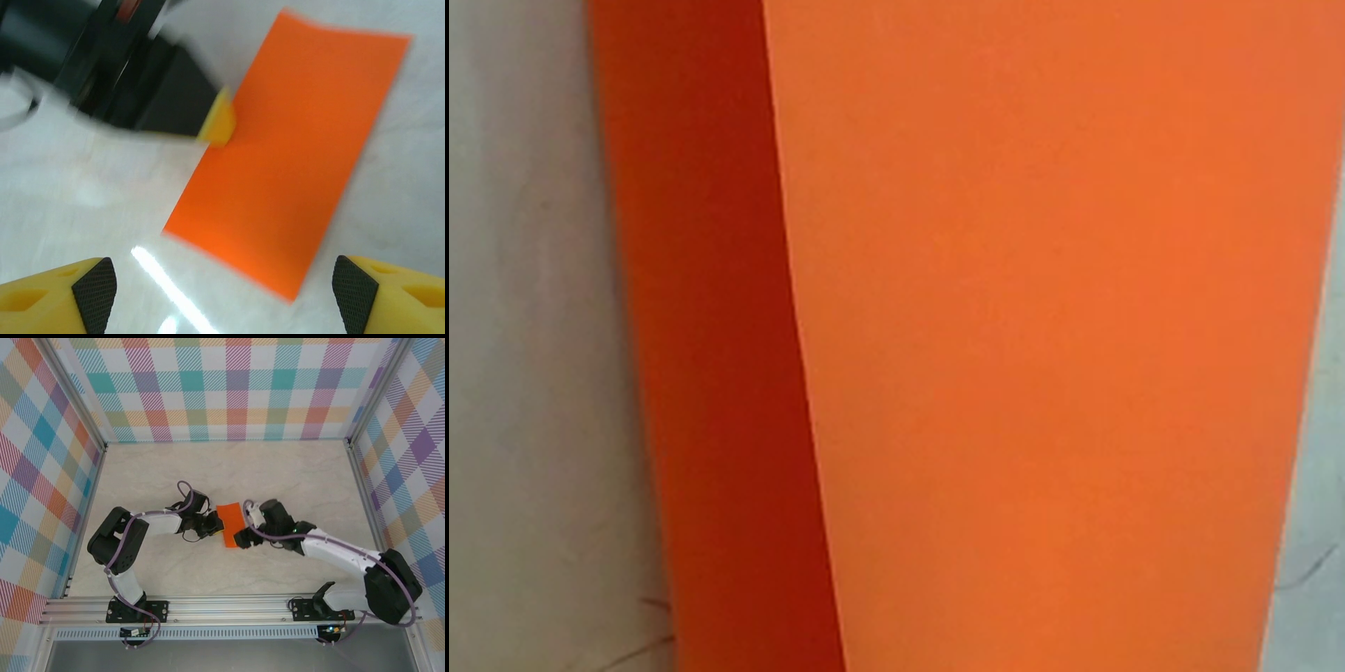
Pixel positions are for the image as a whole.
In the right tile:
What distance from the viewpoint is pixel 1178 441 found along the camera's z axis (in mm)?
137

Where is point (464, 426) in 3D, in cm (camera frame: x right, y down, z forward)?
(-2.9, 0.6, 7.3)

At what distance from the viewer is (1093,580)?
12.9 cm

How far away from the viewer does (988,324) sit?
105mm

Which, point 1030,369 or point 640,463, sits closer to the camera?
point 640,463

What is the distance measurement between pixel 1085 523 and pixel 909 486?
0.103 feet

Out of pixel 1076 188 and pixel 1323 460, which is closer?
pixel 1076 188

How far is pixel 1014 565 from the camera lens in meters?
0.116

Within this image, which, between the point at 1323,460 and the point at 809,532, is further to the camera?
the point at 1323,460

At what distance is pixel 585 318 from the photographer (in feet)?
0.256

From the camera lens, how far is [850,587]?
9.8 cm

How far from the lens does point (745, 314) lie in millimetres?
83

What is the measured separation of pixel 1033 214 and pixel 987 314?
1.1 cm

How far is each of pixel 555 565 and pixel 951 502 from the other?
0.040 metres

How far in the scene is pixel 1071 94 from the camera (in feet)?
0.352

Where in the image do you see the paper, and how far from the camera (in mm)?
[1063,287], 113 mm

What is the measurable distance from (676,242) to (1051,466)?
0.054 m

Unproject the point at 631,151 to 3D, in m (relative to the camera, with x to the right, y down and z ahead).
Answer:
(-0.018, -0.012, 0.077)
